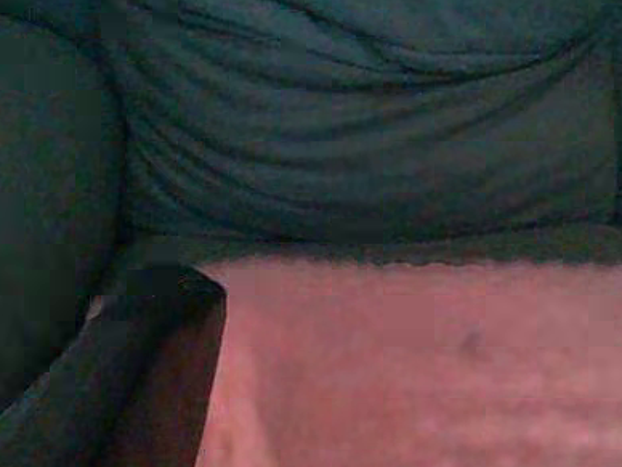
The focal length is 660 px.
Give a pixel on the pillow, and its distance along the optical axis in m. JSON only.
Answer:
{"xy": [432, 432], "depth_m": 0.283}

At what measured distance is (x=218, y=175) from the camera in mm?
571

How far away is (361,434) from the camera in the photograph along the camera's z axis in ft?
0.911

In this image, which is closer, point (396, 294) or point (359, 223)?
point (396, 294)

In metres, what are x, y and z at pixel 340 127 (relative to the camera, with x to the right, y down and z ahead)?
(0.027, -0.090, 0.563)

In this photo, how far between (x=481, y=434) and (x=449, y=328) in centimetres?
6.7

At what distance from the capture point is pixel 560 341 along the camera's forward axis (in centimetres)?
33.6

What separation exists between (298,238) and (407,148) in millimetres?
126

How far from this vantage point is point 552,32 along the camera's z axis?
1.953 ft

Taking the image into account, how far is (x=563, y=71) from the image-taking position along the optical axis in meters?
0.619

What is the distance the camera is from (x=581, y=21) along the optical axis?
60.8 cm

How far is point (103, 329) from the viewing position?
0.080m

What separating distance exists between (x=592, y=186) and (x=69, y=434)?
671 mm

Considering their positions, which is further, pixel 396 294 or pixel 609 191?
pixel 609 191

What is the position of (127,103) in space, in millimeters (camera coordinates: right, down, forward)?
(-155, -110, 584)

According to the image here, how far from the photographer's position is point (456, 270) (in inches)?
15.20

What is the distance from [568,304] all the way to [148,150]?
1.241 feet
